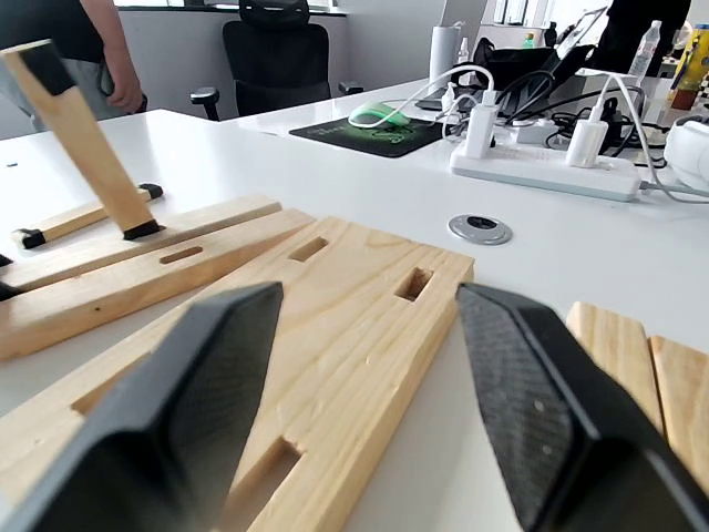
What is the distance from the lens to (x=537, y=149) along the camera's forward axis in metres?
0.463

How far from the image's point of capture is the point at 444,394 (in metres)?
0.175

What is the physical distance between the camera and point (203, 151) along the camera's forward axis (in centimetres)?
50.9

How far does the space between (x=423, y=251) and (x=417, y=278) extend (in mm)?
27

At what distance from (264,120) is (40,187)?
1.418ft

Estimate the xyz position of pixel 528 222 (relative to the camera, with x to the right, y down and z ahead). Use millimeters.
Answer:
(169, -59, 340)

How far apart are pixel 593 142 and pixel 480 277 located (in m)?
0.266

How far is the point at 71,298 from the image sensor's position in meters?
0.203

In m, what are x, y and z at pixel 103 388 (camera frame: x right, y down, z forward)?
(-0.114, 0.048, 0.149)

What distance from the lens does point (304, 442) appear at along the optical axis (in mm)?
129

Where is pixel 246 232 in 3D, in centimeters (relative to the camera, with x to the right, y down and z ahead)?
(-9.3, -3.9, 27.3)

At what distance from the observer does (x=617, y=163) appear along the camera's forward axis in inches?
16.46

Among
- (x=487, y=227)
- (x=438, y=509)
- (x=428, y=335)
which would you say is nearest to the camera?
(x=438, y=509)

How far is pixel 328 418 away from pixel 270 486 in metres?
0.031

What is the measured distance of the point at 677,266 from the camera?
0.276 meters

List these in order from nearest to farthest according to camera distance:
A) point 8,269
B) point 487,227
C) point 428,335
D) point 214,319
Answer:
point 214,319
point 428,335
point 8,269
point 487,227

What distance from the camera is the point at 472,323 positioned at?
0.295 feet

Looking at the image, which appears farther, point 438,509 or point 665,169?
point 665,169

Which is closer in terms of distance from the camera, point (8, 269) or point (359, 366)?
point (359, 366)

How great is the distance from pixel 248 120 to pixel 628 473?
799 mm

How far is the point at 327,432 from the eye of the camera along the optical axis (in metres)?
0.132

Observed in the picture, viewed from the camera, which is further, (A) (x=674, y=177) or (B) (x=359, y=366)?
(A) (x=674, y=177)

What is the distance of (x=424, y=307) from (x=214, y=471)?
0.144 m
